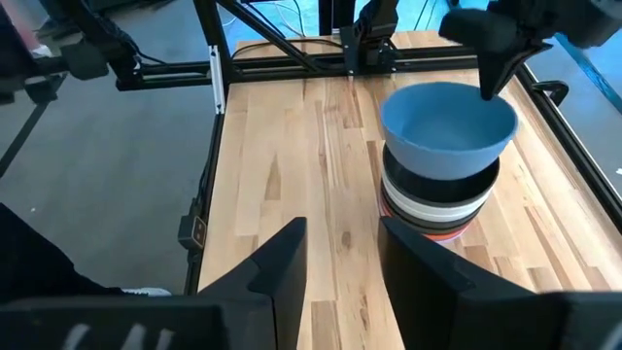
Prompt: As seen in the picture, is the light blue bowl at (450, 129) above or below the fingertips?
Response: Above.

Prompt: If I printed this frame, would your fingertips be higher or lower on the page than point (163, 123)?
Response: Lower.

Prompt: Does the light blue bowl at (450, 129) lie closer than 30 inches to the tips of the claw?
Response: Yes.

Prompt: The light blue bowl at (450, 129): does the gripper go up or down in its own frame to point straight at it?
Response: Down.

